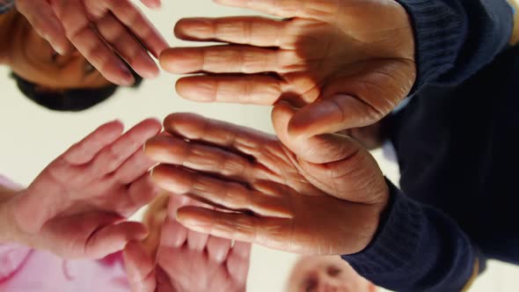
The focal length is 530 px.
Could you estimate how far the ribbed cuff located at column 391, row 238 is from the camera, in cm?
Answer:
42.7
